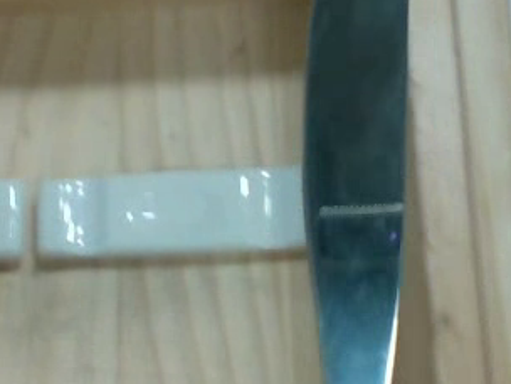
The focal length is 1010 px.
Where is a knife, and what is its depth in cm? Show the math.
Location: (358, 32)
Edges: (305, 150), (406, 154)
Size in the image = √((406 - 305)² + (154 - 150)²) = 101 px
True size ≈ 1.7 cm
Distance from the camera = focal length × true size / size in the image = 1010 × 1.7 / 101 = 17.0 cm
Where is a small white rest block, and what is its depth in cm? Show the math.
Location: (221, 211)
Edges: (167, 173), (171, 257)
Size in the image = √((171 - 167)² + (257 - 173)²) = 84 px
True size ≈ 3.4 cm
Distance from the camera = focal length × true size / size in the image = 1010 × 3.4 / 84 = 40.9 cm
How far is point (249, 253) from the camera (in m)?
0.397
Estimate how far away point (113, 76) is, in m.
0.424
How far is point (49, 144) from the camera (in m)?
0.419
